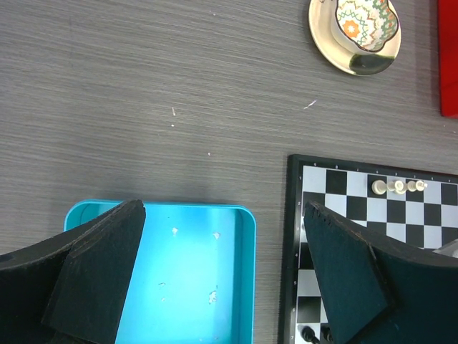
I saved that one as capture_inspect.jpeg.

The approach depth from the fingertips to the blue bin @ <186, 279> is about 3 centimetres.
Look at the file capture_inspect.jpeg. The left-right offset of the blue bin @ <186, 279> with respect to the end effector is 5 centimetres to the left.
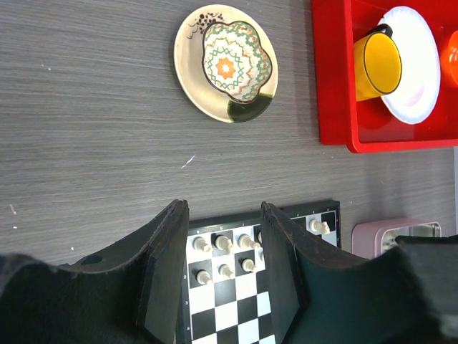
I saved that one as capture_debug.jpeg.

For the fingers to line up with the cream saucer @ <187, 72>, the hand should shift 5 centimetres to the left.
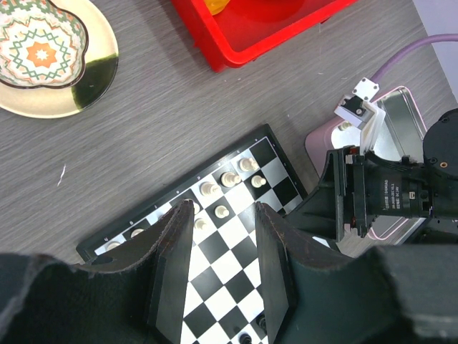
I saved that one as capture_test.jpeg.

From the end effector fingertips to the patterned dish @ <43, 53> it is 29 centimetres.
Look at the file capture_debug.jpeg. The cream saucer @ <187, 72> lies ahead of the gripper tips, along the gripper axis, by 23 centimetres.
